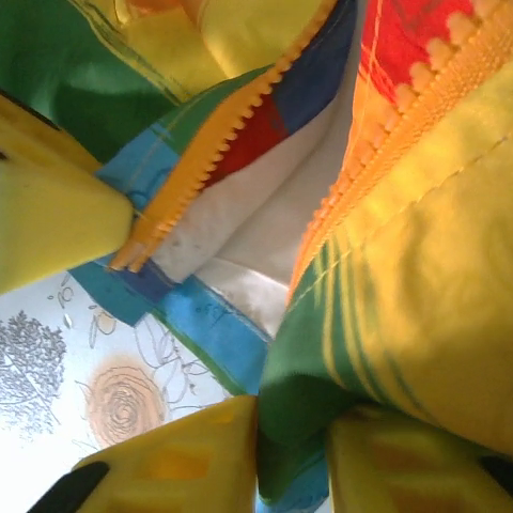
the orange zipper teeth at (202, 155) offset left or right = 2.3 centimetres left.
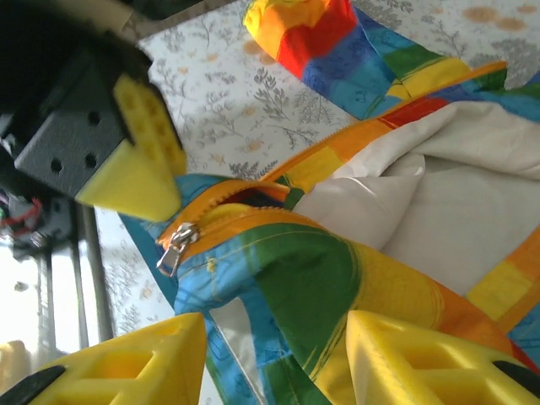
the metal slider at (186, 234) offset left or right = 3.9 centimetres left.
